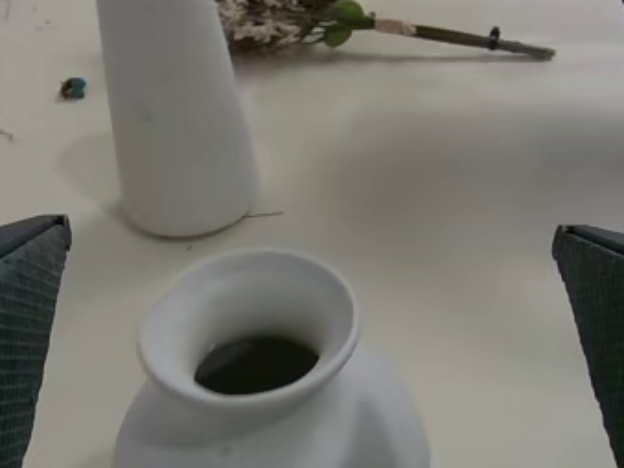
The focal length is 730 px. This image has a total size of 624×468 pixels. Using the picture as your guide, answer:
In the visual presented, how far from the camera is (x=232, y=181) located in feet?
1.236

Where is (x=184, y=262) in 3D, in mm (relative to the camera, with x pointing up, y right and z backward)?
(-15, -65, -368)

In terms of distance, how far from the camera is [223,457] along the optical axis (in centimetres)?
15.1

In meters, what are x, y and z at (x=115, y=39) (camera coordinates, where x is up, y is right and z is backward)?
(0.091, -0.093, -0.334)

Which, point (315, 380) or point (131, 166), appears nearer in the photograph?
point (315, 380)

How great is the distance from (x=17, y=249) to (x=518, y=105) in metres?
0.438

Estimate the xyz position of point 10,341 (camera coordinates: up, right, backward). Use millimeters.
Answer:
(-12, -33, -79)

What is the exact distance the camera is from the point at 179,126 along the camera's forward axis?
35.5 centimetres

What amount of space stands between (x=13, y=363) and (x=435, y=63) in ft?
1.628

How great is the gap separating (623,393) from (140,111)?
11.71 inches

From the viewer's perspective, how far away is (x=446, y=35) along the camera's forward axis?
1.812ft

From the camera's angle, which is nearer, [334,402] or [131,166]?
[334,402]

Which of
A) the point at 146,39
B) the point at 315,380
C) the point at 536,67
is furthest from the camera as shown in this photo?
the point at 536,67

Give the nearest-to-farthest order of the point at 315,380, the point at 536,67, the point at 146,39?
the point at 315,380 < the point at 146,39 < the point at 536,67

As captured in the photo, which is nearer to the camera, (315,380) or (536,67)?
(315,380)

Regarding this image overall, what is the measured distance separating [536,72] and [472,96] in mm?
59

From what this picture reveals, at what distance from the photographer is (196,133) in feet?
1.173

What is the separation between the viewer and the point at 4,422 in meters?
0.077

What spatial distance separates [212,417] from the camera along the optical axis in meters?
0.150

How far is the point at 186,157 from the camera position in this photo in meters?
0.363

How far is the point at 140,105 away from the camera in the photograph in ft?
1.145

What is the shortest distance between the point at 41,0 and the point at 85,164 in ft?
1.267

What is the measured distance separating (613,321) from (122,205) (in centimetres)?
35.7
